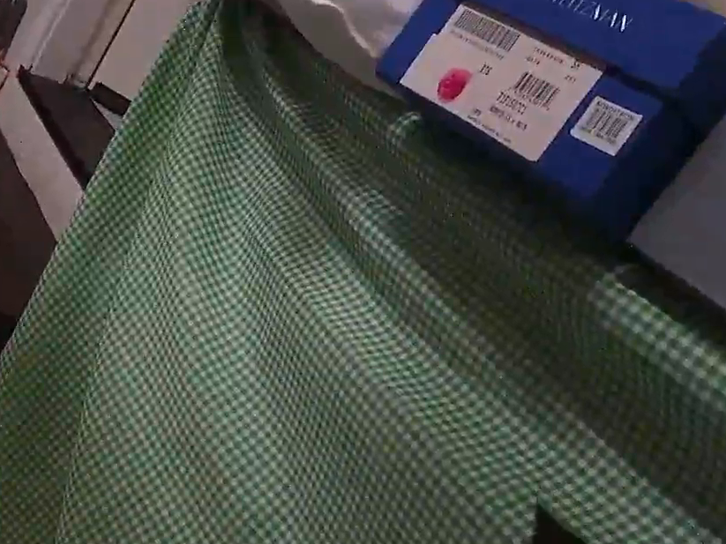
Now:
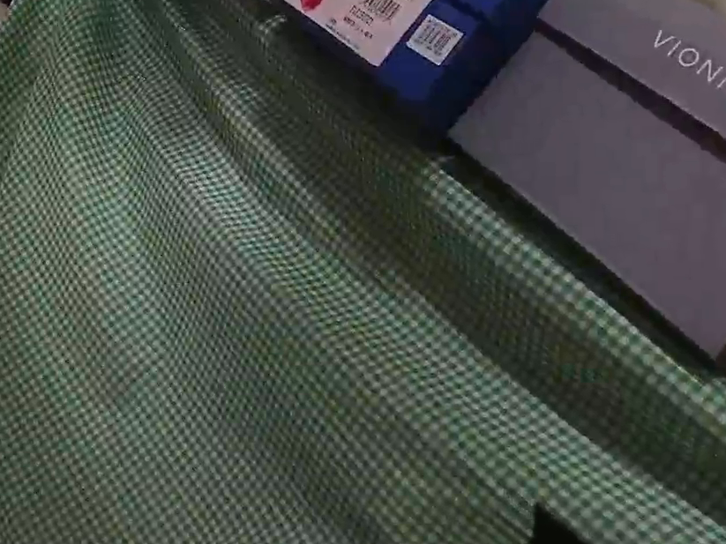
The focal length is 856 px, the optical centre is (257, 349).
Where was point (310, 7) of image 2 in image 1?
[449, 98]
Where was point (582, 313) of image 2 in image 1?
out of view
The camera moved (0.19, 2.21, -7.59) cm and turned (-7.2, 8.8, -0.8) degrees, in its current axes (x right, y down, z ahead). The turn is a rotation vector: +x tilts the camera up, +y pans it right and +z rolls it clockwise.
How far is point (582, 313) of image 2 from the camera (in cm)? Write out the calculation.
Match in image 1: out of view, so can't triangulate
Estimated depth ≈ 38.4 cm
